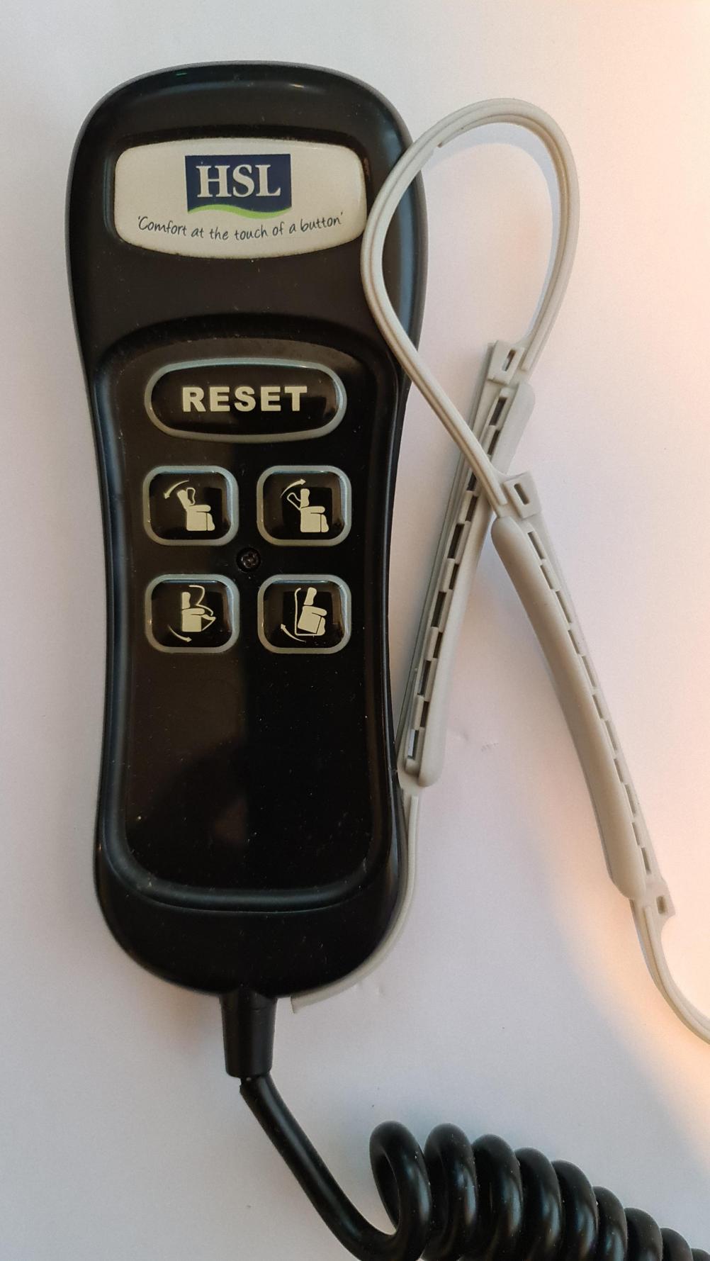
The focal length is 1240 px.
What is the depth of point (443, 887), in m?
0.223
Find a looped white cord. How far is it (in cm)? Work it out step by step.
Pixel: (550, 293)
Edges: (489, 103), (493, 508)
Span in pixels = sqrt((493 - 489)^2 + (508 - 103)^2) = 405 px
True span: about 6.7 cm
Depth = focal length * true span / span in pixels = 1240 * 6.7 / 405 = 20.5 cm
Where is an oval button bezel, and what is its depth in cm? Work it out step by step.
Pixel: (250, 362)
Edges: (144, 398), (346, 400)
Span in pixels = sqrt((346 - 144)^2 + (400 - 398)^2) = 202 px
True span: about 3.4 cm
Depth = focal length * true span / span in pixels = 1240 * 3.4 / 202 = 20.9 cm
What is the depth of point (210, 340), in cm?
20.9
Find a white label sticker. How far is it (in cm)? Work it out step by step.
Pixel: (237, 197)
Edges: (114, 197), (363, 197)
Span in pixels = 363 - 114 = 249 px
True span: about 4.1 cm
Depth = focal length * true span / span in pixels = 1240 * 4.1 / 249 = 20.4 cm
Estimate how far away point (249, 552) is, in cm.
21.1
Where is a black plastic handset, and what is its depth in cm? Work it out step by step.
Pixel: (245, 517)
Edges: (232, 69), (251, 984)
Span in pixels = sqrt((251 - 232)^2 + (984 - 69)^2) = 915 px
True span: about 15.5 cm
Depth = focal length * true span / span in pixels = 1240 * 15.5 / 915 = 21.0 cm
